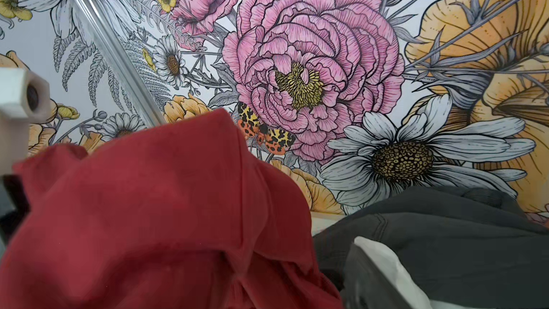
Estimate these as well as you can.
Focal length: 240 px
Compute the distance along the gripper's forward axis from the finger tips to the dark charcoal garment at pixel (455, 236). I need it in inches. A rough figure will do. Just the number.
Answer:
5
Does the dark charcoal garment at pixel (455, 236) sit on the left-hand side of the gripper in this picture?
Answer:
no
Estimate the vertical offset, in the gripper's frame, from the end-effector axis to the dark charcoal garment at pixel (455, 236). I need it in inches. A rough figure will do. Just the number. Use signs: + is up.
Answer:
-6
